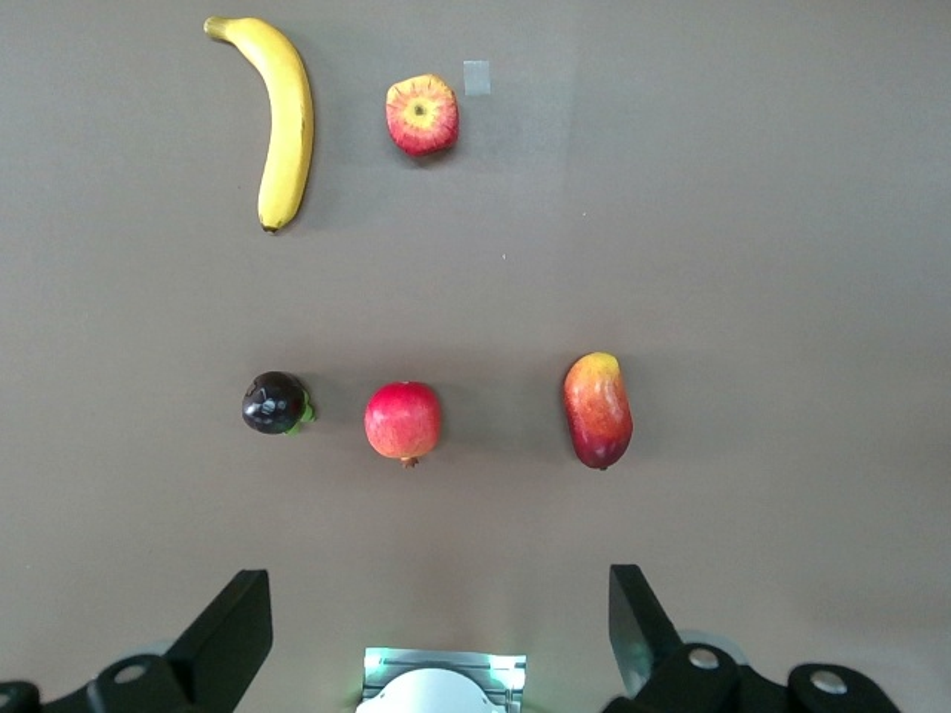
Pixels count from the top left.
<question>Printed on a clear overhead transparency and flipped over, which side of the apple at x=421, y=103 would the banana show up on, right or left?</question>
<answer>Right.</answer>
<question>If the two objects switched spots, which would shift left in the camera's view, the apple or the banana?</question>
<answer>The apple.</answer>
